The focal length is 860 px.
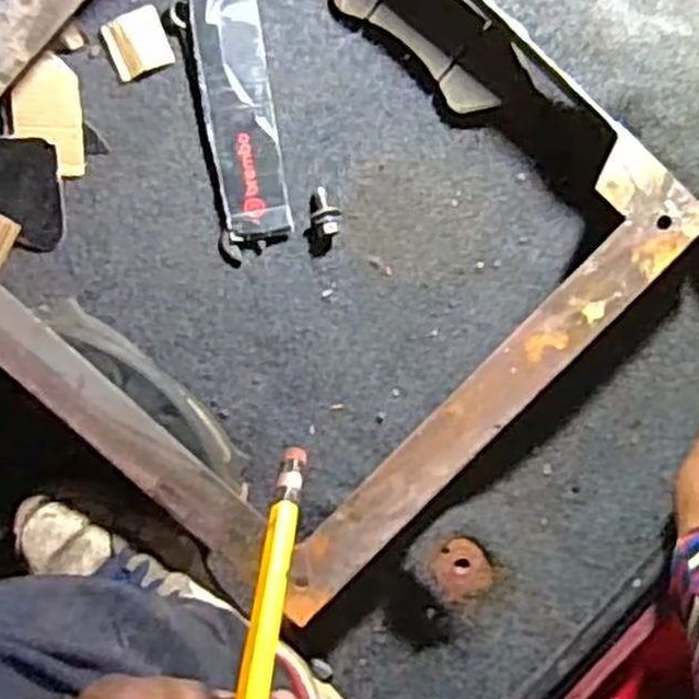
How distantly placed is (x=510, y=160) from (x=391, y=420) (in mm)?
199

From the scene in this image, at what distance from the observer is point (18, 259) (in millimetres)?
586

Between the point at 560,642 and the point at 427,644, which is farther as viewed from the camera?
the point at 427,644

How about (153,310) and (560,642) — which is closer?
(560,642)

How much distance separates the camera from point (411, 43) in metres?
0.548

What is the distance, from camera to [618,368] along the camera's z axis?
1.944 feet

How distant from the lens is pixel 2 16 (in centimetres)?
48.4

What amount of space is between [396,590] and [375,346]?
0.174m

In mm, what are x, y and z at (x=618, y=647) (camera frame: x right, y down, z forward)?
(156, 171, 517)

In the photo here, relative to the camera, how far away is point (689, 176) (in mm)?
515

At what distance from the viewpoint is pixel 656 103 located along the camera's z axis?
1.667 feet

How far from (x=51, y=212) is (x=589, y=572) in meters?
0.424

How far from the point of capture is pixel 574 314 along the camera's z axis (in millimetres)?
527

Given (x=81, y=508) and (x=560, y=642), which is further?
(x=81, y=508)

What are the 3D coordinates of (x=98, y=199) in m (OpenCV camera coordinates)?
(-0.171, -0.103, 0.578)

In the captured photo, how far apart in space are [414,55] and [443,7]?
1.44 inches

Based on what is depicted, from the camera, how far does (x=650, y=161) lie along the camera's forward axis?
0.505 meters

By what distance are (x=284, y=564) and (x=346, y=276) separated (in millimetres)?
378

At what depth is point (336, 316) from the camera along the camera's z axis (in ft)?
1.967

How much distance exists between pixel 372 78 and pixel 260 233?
0.130 metres

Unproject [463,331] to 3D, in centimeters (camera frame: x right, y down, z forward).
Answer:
(8.0, -1.4, 60.1)
